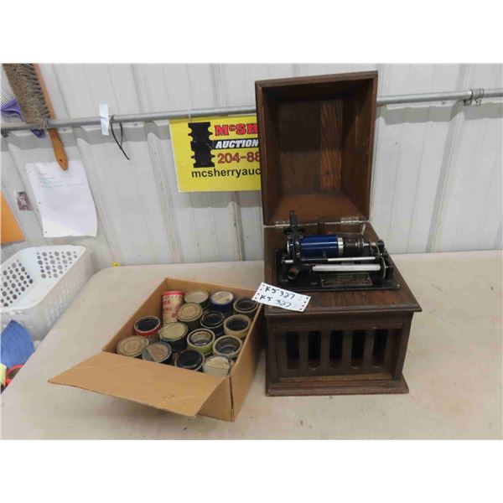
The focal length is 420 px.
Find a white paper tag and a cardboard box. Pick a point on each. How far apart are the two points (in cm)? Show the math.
White paper tag: at (281, 298), depth ≈ 74.0 cm
Cardboard box: at (165, 375), depth ≈ 72.6 cm
Offset in the image plane ≈ 24.1 cm
Depth offset = 74.0 - 72.6 = 1.4 cm
Straight-line distance = √(offset in the image plane² + depth offset²) = √(24.1² + 1.4²) = 24.1 cm
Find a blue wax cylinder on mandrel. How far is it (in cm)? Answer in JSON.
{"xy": [318, 246], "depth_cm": 80.1}
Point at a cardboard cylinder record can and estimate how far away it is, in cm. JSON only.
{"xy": [171, 305], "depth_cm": 94.7}
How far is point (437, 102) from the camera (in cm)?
99.0
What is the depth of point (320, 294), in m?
0.752
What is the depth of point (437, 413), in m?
0.748
